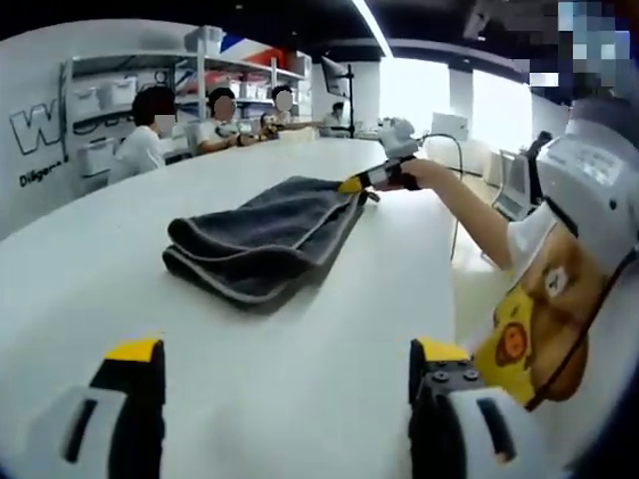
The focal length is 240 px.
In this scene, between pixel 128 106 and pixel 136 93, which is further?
pixel 136 93

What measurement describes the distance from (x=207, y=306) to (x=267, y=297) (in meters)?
0.070

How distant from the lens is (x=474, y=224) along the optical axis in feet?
1.294

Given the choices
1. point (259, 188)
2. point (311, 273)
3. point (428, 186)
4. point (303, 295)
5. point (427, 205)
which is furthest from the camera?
point (259, 188)

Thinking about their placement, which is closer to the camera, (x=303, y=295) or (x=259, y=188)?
(x=303, y=295)

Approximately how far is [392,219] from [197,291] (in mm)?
345

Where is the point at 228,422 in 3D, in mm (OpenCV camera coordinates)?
(-60, 131, 123)

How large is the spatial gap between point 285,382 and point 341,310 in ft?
0.313

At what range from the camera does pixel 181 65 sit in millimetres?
2014

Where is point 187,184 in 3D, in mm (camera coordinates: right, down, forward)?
(-393, -163, 626)

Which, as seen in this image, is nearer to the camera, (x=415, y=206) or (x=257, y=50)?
(x=415, y=206)

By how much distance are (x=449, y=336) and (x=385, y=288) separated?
0.093m

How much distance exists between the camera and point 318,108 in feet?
16.830

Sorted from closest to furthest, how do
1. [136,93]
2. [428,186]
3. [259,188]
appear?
[428,186]
[259,188]
[136,93]

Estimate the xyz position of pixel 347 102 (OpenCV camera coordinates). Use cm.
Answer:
(31.0, -135.4, 210.7)

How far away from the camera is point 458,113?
4418mm

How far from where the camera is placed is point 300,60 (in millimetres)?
4011

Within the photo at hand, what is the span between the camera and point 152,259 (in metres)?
0.287

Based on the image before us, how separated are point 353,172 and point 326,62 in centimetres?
164.1

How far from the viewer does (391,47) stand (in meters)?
4.078

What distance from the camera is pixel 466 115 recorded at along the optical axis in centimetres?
435.6

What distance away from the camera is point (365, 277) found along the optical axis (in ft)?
0.924

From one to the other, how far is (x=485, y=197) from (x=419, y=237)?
4.133 meters
